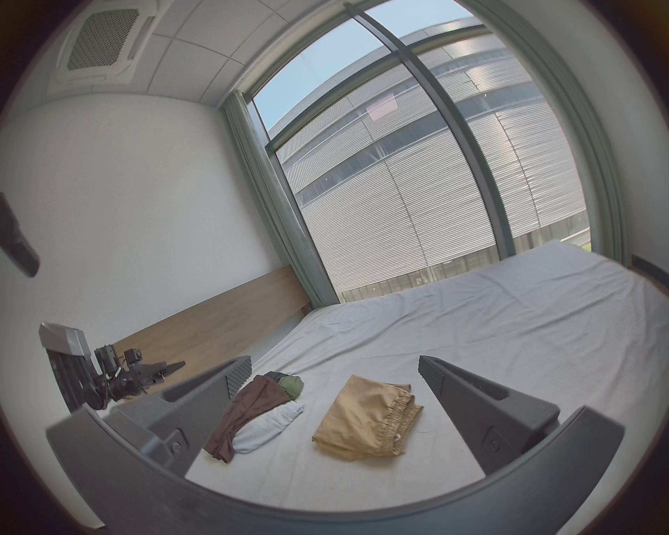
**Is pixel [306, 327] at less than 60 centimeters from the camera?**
nope

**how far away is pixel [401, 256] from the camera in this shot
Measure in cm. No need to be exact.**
Roughly 129 centimeters.

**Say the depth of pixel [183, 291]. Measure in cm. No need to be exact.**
Around 90 centimeters.

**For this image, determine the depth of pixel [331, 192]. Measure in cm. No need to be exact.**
About 143 centimeters.

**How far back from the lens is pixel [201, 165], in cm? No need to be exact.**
The depth is 120 centimeters.

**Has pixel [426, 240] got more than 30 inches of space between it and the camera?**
yep

